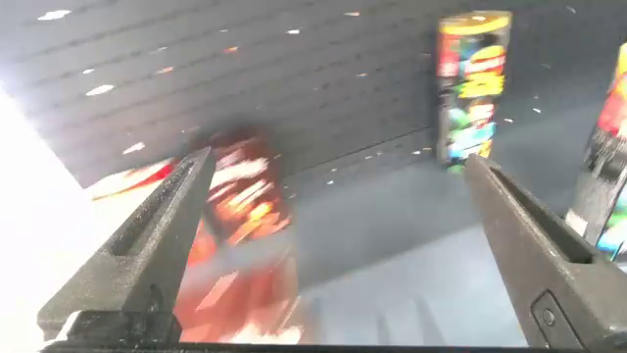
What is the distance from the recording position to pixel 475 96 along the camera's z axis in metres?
0.404

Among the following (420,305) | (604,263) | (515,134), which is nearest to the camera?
(604,263)

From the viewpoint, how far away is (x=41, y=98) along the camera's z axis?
33.3cm

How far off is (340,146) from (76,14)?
0.330m

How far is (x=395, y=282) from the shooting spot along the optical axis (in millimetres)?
345

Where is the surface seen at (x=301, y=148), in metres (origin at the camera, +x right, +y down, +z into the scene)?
(-0.017, -0.044, 0.447)

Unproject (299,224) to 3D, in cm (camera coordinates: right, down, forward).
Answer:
(-1.9, 5.9, 43.4)

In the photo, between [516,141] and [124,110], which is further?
[516,141]

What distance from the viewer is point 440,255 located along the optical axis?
0.362m

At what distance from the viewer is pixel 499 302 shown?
0.308 meters

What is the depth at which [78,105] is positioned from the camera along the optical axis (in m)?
0.346

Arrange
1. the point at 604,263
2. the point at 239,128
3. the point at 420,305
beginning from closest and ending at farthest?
the point at 604,263 → the point at 420,305 → the point at 239,128

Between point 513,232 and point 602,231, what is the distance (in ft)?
0.993

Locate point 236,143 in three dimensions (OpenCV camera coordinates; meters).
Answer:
(-0.095, -0.045, 0.396)

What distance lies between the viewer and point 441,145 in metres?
0.471

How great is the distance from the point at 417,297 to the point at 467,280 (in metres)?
0.056

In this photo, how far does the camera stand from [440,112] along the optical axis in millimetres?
448

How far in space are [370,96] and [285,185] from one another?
17.2 centimetres

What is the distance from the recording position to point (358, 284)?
35.1 cm

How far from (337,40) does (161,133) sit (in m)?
0.241

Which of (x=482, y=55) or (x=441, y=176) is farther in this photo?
(x=441, y=176)

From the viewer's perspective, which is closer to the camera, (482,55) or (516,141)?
(482,55)

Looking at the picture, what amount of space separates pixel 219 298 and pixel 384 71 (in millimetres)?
348
